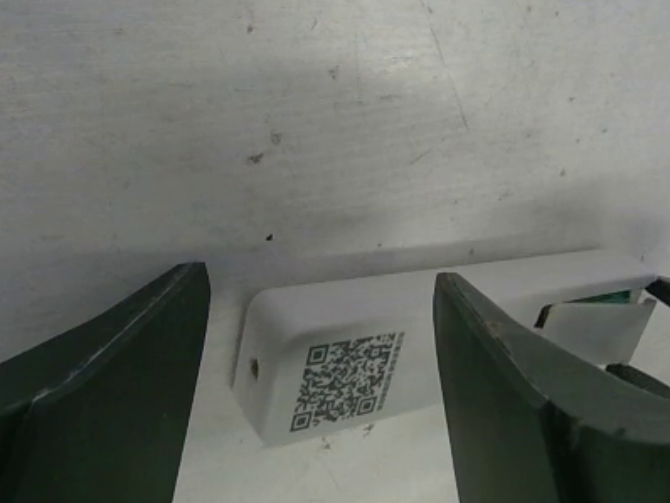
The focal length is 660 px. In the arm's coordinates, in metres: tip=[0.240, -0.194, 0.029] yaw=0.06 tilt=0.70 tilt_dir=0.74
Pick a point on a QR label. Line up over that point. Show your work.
QR label: pixel (349, 372)
Where the gripper would land: (282, 251)
Error right in the picture: about 0.007 m
Error up in the picture: about -0.027 m
Picture right, in the arm's axes = (cos(yaw), sin(yaw)) = (cos(0.06), sin(0.06)) = (0.998, 0.060)
Picture up, in the arm's axes = (-sin(yaw), cos(yaw)) = (-0.060, 0.998)
Move = error right * picture right + error up * picture up = 0.007 * (0.998, 0.060) + (-0.027) * (-0.060, 0.998) = (0.009, -0.027) m
New position = tip + move = (0.240, -0.194) + (0.009, -0.027) = (0.249, -0.221) m
Length of the move = sqrt(0.009^2 + (-0.027)^2) = 0.028 m
Lined up to begin with (within 0.02 m)? 0.028 >= 0.02, so no
